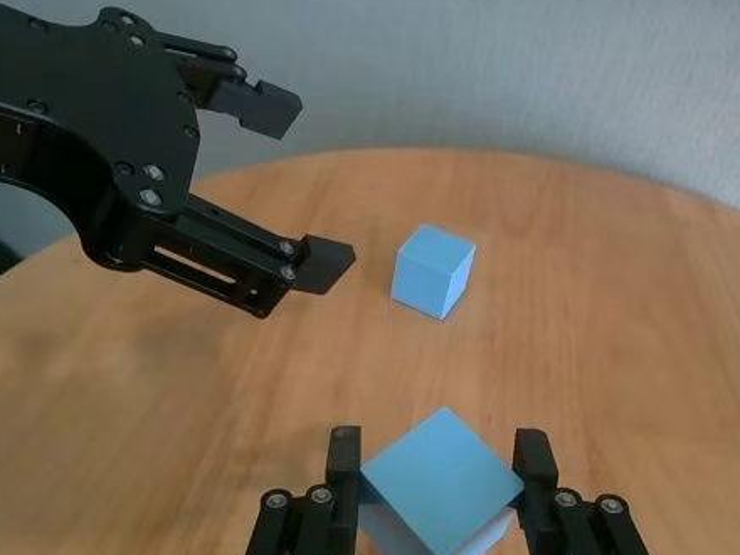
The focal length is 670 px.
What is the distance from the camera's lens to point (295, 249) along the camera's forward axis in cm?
19.9

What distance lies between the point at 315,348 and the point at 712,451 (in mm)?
183

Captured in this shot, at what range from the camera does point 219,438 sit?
0.264m

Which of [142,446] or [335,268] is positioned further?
[142,446]

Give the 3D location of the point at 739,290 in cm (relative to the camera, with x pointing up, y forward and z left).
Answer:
(-0.7, 38.3, -21.8)

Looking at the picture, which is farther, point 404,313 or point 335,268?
point 404,313

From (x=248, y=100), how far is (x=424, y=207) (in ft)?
0.614

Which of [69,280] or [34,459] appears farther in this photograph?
[69,280]

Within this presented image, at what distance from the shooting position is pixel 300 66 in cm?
66.6

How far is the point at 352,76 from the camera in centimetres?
63.0

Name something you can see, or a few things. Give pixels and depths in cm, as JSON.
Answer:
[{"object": "held cube", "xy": [436, 486], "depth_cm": 16.1}]

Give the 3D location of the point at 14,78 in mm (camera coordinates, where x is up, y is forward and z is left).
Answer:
(49, 165, 88)

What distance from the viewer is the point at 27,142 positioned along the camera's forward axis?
167 millimetres

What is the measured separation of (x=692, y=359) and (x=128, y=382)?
270 millimetres

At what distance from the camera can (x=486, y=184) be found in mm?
446

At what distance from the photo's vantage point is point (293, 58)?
2.187 feet

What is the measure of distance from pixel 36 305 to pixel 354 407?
0.155 metres

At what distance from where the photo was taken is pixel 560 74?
0.500 metres
